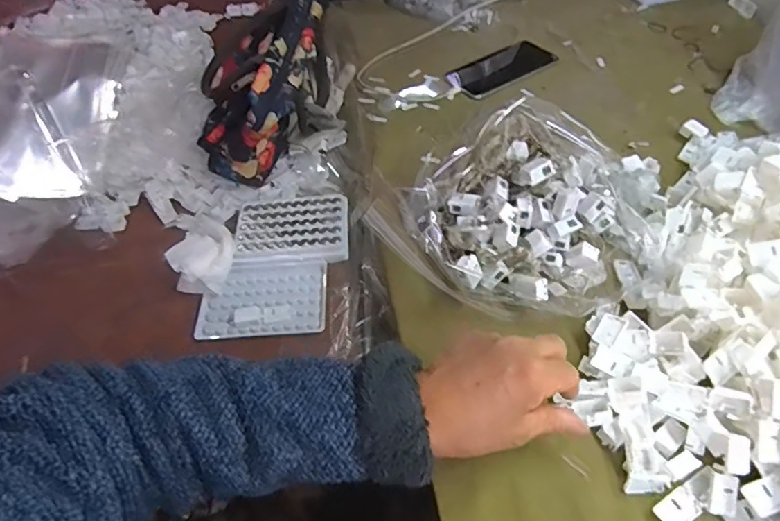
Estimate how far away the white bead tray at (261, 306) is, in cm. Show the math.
Opposite edges: (199, 306), (326, 298)
Physical size across the view ≈ 13.2 cm
Size in the image = √((326 − 199)² + (306 − 298)²) = 127 px
Focal length ≈ 530 px
Depth = focal length × physical size ÷ size in the image = 530 × 13.2 ÷ 127 = 55.1 cm
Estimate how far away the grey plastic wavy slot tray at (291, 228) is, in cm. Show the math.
Opposite edges: (235, 228), (348, 228)
Physical size across the view ≈ 13.0 cm
Size in the image = 348 − 235 = 113 px
Depth = focal length × physical size ÷ size in the image = 530 × 13.0 ÷ 113 = 61.0 cm
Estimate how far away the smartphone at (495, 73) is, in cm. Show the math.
Opposite edges: (459, 89), (544, 49)
Physical size across the view ≈ 13.2 cm
Size in the image = √((544 − 459)² + (89 − 49)²) = 94 px
Depth = focal length × physical size ÷ size in the image = 530 × 13.2 ÷ 94 = 74.4 cm
